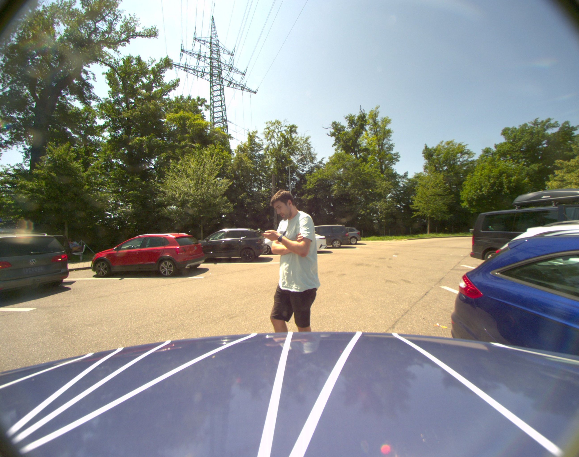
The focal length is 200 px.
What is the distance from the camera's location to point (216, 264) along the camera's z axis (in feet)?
32.1

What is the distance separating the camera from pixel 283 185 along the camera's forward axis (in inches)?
1141

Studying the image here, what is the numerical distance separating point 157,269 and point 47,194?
33.6 ft

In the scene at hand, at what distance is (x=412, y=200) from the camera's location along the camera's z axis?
33.9 metres

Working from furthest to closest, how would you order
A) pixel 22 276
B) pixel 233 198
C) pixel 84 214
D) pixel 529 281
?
pixel 233 198 → pixel 84 214 → pixel 22 276 → pixel 529 281

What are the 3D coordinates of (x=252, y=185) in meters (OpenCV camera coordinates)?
(-5.07, -6.04, 26.85)

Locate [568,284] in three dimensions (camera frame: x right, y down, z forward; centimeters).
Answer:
(170, 33, 124)

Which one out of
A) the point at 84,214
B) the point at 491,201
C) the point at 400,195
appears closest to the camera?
the point at 84,214

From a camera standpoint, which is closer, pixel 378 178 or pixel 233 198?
pixel 233 198

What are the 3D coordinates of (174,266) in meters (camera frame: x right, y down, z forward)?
(-3.83, 1.16, 6.70)

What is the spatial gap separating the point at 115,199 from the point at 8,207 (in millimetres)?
6720

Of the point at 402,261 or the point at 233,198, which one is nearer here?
the point at 402,261

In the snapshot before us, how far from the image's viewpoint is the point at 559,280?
1289 mm

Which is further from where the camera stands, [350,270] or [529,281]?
[350,270]

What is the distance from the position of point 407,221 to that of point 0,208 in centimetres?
4597

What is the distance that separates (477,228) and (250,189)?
2345 cm

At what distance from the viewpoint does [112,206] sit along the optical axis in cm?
1914

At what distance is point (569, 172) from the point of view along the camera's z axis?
1415 centimetres

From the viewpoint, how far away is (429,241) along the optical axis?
19.0 meters

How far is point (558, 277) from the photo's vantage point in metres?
1.30

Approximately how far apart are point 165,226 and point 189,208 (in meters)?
6.08

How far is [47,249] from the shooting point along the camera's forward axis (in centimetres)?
562

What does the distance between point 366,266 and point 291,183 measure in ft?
78.3
